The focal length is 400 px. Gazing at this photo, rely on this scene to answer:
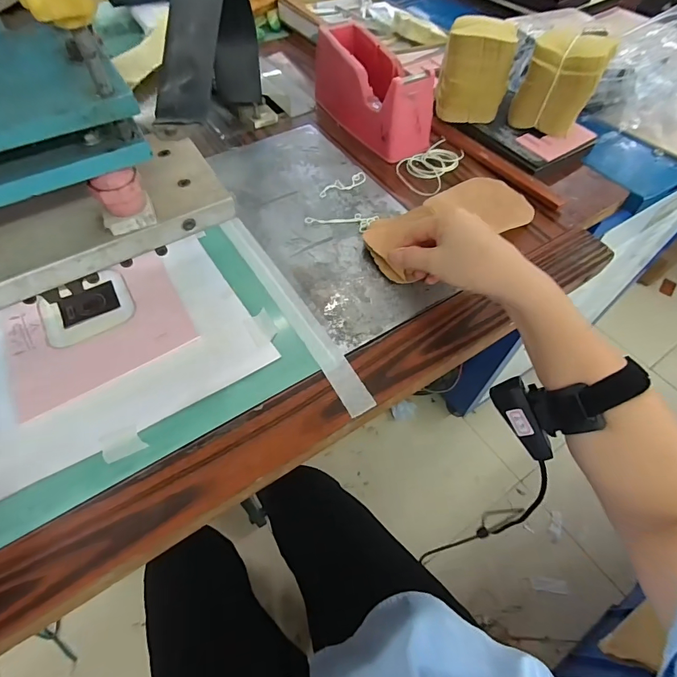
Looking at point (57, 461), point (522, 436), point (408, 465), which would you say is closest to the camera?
point (57, 461)

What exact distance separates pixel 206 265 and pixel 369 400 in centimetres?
22.3

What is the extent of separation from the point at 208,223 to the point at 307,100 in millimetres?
395

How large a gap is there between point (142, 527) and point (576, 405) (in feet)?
1.082

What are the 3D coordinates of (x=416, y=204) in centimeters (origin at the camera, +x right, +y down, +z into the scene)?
(9.2, -15.8, 46.7)

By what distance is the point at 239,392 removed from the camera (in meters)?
0.342

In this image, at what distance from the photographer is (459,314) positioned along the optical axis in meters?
0.383

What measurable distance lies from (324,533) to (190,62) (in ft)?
1.956

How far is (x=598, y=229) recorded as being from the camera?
0.521 m

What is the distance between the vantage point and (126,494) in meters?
0.291

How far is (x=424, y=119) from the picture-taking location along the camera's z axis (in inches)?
19.63

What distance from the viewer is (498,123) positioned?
53.5 cm

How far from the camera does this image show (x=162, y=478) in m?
0.301

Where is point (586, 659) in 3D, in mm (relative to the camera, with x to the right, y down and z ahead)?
(524, 680, 837)

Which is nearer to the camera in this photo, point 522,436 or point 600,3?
point 522,436

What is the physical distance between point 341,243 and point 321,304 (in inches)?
3.47

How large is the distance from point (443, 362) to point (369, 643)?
0.313 meters

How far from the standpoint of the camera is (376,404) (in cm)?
33.8

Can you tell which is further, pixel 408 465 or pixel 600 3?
pixel 408 465

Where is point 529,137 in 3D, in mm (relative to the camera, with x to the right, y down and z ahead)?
(246, -259, 509)

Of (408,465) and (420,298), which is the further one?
(408,465)

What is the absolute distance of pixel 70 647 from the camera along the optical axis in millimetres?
834

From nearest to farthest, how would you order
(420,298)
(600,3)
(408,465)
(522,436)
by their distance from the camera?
(522,436)
(420,298)
(600,3)
(408,465)
